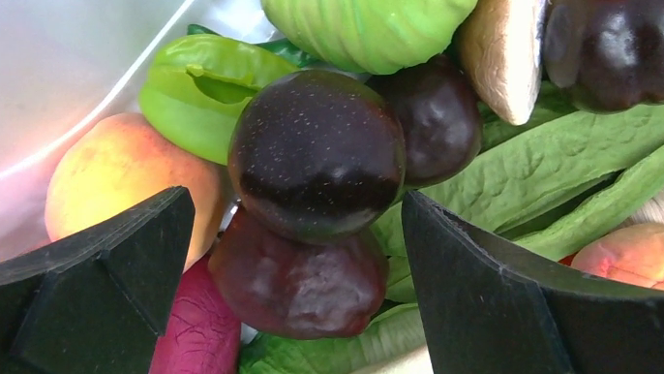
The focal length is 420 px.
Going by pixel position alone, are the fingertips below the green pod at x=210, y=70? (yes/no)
Yes.

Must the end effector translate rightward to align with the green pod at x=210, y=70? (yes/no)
No.

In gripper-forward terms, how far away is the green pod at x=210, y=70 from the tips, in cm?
6.0

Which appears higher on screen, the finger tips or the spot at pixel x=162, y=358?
The finger tips.

